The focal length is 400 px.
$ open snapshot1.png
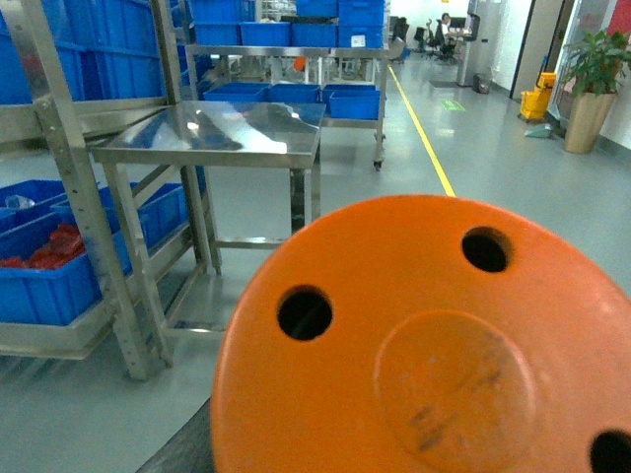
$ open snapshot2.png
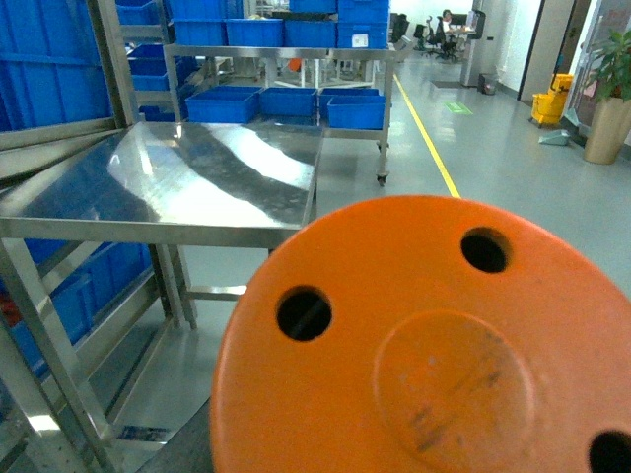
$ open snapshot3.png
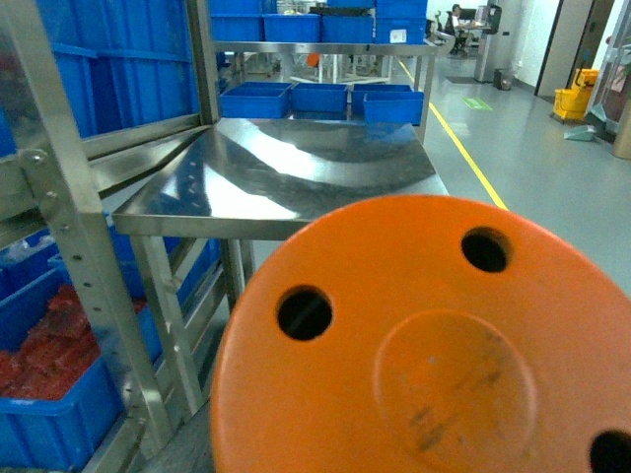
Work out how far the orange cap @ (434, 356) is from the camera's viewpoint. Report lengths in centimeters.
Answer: Roughly 7.2 cm
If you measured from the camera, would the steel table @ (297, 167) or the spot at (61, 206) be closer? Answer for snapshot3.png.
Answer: The spot at (61, 206)
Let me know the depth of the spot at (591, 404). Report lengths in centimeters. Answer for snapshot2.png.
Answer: Roughly 6.2 cm
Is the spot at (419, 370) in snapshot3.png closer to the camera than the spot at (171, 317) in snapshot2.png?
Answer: Yep
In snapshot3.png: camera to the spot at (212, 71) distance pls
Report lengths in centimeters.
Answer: Roughly 105.0 cm
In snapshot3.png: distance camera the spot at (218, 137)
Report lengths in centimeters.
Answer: Roughly 97.9 cm
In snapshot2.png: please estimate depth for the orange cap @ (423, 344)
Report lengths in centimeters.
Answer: Roughly 6.9 cm
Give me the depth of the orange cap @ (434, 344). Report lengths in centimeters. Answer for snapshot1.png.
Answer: Roughly 7.0 cm
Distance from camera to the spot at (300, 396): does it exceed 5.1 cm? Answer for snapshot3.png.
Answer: Yep
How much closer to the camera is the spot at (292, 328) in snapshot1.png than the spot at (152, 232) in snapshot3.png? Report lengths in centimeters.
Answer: 53.4 cm
